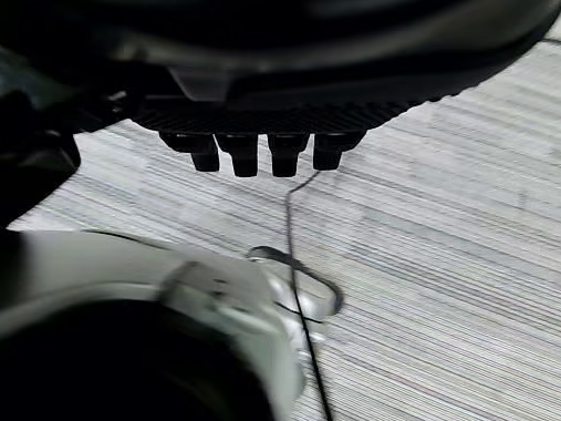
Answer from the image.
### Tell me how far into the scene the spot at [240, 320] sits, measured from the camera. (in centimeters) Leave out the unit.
23.6

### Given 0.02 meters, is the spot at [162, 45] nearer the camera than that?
No

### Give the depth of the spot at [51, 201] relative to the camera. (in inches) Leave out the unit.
26.8

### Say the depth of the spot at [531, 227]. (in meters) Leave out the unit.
0.582

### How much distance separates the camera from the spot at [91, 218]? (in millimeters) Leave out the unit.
669

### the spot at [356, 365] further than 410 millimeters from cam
Yes

